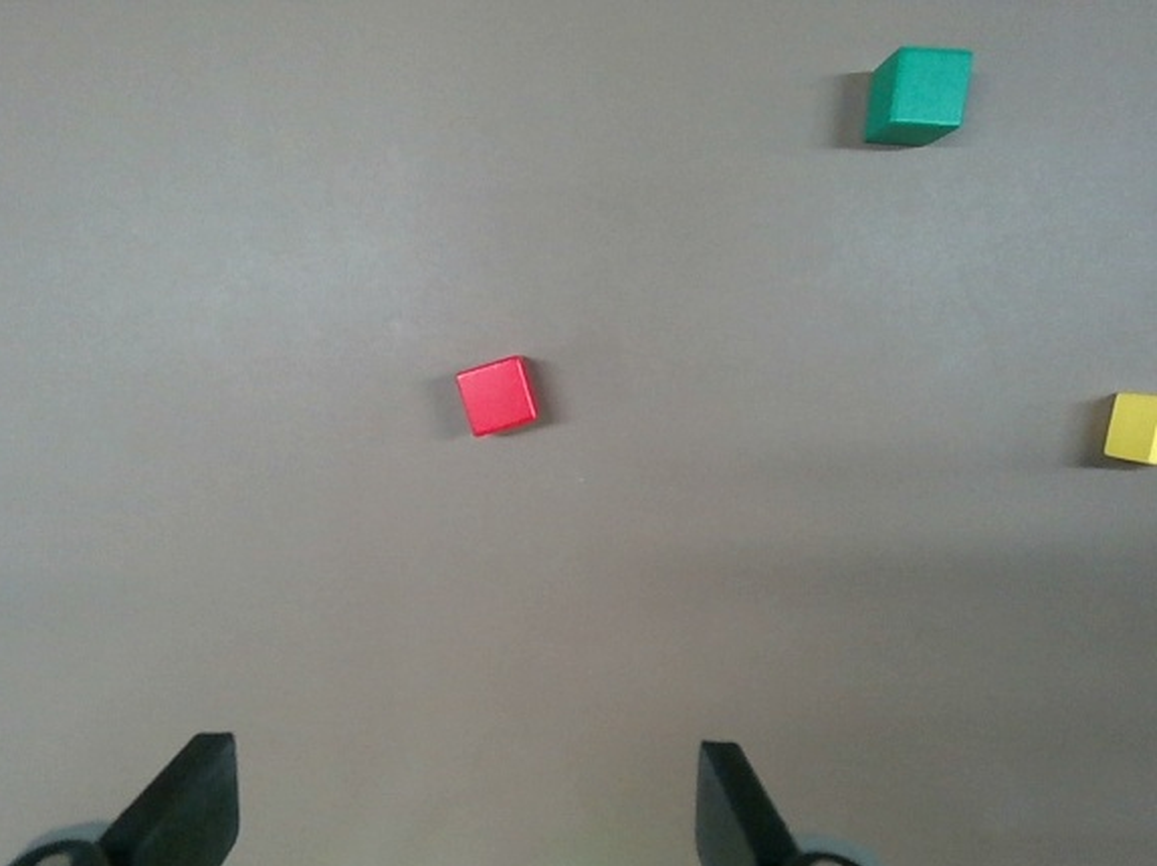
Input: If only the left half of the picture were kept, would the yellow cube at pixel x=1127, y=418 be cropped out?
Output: yes
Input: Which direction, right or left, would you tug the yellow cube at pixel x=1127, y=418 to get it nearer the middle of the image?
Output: left
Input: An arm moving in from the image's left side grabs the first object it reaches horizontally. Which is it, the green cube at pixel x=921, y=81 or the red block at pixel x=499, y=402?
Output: the red block
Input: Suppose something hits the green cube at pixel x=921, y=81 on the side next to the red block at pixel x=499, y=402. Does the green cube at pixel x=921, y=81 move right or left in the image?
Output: right
